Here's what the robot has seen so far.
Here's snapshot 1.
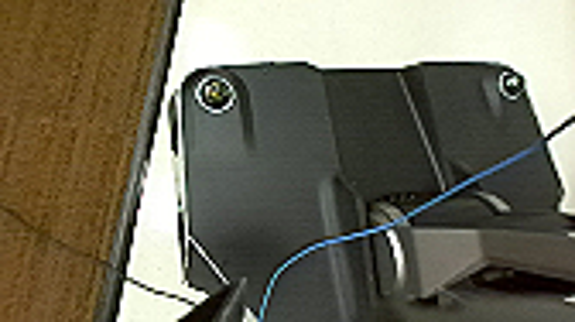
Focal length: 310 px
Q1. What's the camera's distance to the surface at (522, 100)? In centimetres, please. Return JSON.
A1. {"answer_cm": 58.5}

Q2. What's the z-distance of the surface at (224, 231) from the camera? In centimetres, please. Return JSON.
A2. {"answer_cm": 39.8}

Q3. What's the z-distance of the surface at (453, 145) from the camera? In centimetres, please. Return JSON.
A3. {"answer_cm": 52.0}

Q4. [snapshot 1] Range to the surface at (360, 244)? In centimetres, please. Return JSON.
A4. {"answer_cm": 38.5}

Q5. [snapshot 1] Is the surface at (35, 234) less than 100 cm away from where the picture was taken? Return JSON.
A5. {"answer": true}

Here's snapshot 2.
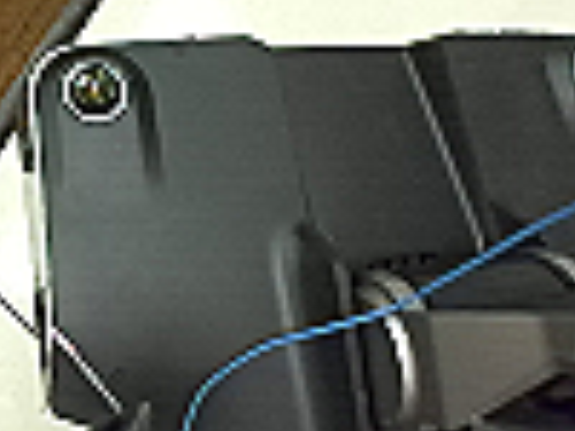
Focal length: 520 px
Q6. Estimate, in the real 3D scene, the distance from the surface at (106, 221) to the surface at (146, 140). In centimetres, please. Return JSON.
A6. {"answer_cm": 7.7}

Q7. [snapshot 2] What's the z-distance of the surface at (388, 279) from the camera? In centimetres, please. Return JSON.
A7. {"answer_cm": 39.7}

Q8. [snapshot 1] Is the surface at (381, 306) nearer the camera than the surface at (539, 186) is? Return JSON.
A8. {"answer": true}

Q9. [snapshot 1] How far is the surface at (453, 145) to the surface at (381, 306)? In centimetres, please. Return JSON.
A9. {"answer_cm": 30.6}

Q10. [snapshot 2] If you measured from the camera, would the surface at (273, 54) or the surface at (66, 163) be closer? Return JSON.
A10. {"answer": "surface at (66, 163)"}

